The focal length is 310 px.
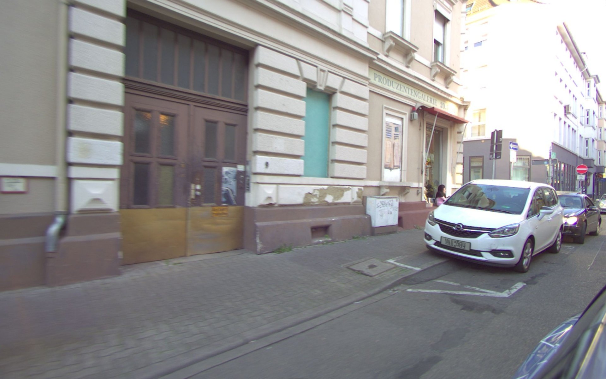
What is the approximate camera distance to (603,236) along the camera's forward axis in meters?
9.79

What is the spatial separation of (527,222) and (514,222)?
0.35 m

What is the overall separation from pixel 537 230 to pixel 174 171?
670 cm

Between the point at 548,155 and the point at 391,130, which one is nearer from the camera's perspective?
the point at 391,130

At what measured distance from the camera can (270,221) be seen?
6203 millimetres

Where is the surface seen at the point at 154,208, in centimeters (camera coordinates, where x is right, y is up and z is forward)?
(-239, -36, 519)

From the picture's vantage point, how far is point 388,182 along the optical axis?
900 cm

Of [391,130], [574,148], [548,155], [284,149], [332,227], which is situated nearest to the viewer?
[284,149]

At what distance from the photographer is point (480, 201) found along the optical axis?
638 centimetres

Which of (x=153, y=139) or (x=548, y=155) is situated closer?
(x=153, y=139)

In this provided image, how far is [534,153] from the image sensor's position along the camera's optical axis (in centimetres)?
2349

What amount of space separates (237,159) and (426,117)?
766 centimetres

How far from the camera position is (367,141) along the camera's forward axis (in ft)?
27.2

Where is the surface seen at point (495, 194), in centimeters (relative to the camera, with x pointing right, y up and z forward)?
(422, -17, 673)

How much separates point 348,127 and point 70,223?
599 centimetres

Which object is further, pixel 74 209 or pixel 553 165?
pixel 553 165

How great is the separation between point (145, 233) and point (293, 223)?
281cm

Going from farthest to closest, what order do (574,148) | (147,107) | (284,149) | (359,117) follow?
1. (574,148)
2. (359,117)
3. (284,149)
4. (147,107)

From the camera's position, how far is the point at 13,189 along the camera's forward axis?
3920 millimetres

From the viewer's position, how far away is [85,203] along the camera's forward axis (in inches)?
167

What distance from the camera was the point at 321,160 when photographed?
25.0ft

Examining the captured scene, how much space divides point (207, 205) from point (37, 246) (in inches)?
97.4

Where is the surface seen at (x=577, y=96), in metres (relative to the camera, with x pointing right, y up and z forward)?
(28.26, 8.76, 31.80)
